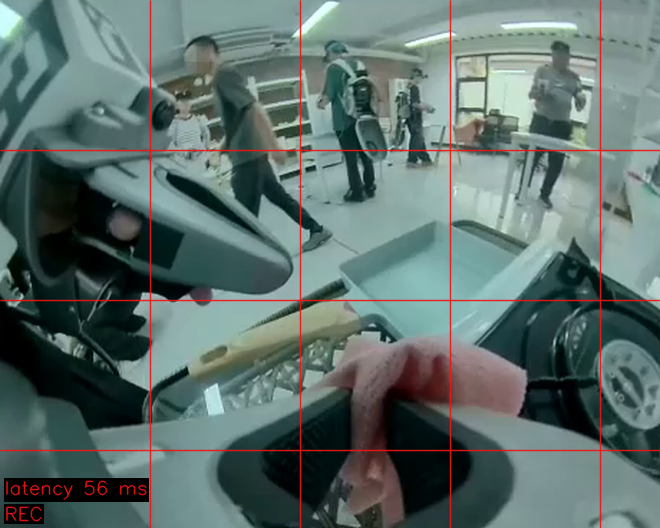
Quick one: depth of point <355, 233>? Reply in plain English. The camera is separated from point <355, 233> by 6.4ft.
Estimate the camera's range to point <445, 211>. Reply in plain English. The distance between the lens and point <445, 211> is 6.3ft.
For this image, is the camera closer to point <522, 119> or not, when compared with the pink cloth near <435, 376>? nope
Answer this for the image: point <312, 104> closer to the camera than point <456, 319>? nope
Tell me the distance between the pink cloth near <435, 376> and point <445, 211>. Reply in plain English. The distance from the pink cloth near <435, 376> to point <445, 211> is 7.3ft.
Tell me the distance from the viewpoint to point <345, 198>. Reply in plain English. Point <345, 198> has a depth from the camera of 8.4ft.
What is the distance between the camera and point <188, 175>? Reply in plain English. In camera coordinates, point <188, 175> has a depth of 0.4ft.
